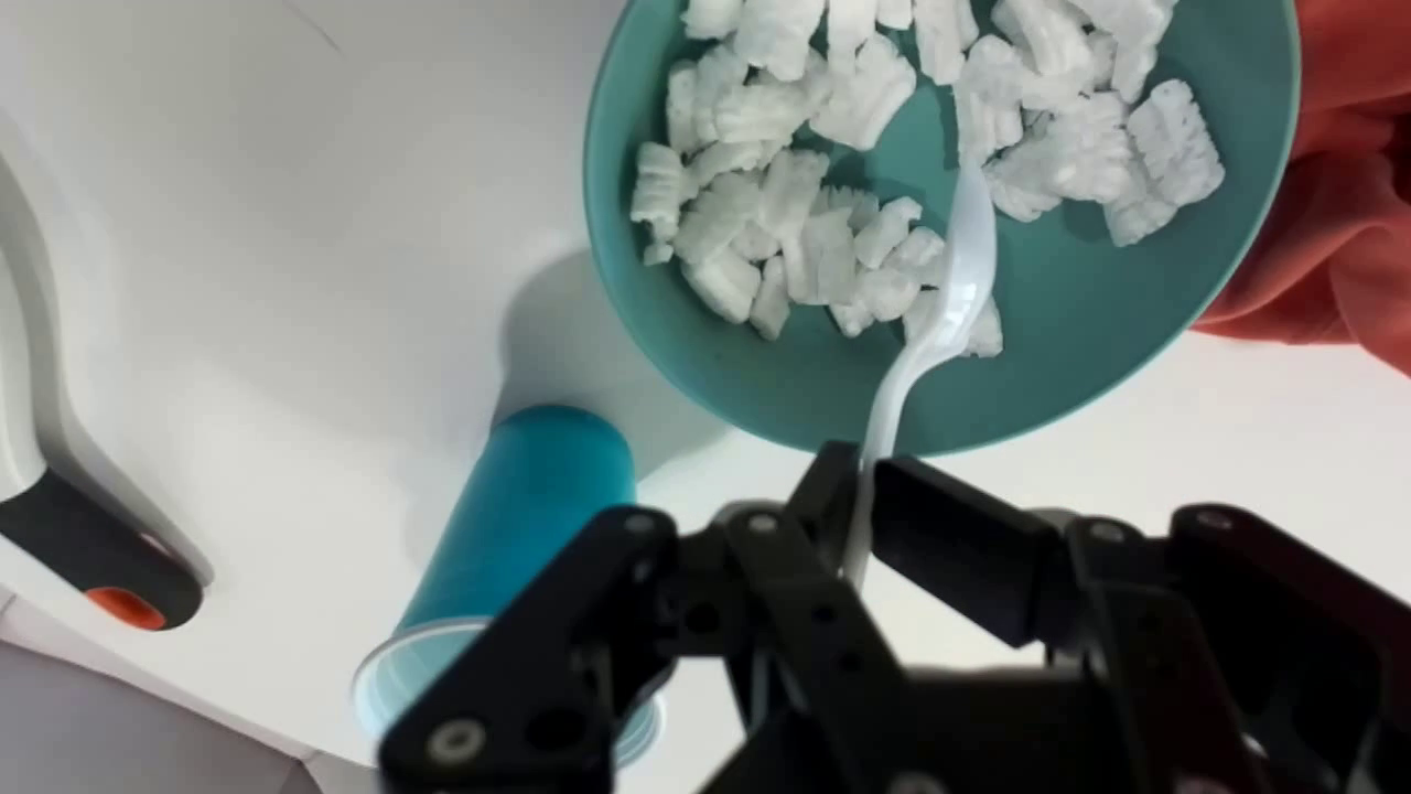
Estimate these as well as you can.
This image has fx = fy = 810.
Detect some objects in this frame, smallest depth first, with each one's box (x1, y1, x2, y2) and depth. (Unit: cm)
- white foam piece: [1128, 79, 1226, 206], 21.7 cm
- white foam piece: [628, 142, 696, 243], 22.0 cm
- white foam piece: [666, 61, 701, 155], 22.1 cm
- red cloth: [1196, 0, 1411, 375], 22.5 cm
- white foam piece: [674, 172, 761, 266], 23.5 cm
- white foam piece: [758, 150, 829, 240], 24.7 cm
- white foam piece: [682, 247, 762, 324], 25.0 cm
- white foam piece: [801, 208, 857, 303], 25.4 cm
- teal bowl: [584, 0, 1300, 454], 25.6 cm
- white foam piece: [855, 196, 922, 270], 25.6 cm
- white foam piece: [748, 257, 790, 341], 26.4 cm
- white foam piece: [857, 268, 920, 322], 26.5 cm
- white foam piece: [882, 227, 946, 287], 26.6 cm
- white foam piece: [829, 300, 875, 339], 27.1 cm
- blue plastic cup: [353, 406, 665, 766], 28.6 cm

